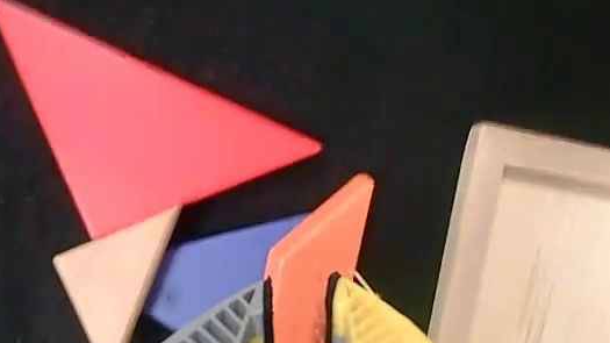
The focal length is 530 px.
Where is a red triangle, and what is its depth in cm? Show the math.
Pixel: (138, 130)
Edge pixels: (85, 225), (157, 67)
Span in the image = √((157 − 85)² + (225 − 67)²) = 174 px
True span ≈ 4.6 cm
Distance from the camera = focal length × true span ÷ span in the image = 530 × 4.6 ÷ 174 = 14.0 cm
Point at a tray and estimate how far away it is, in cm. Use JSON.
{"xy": [486, 176], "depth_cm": 15.5}
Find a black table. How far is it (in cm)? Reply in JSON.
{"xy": [544, 37], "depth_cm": 15.5}
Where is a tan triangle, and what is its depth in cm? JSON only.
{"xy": [115, 280], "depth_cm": 13.6}
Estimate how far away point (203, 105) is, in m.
0.140
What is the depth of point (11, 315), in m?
0.150
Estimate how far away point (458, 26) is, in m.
0.153
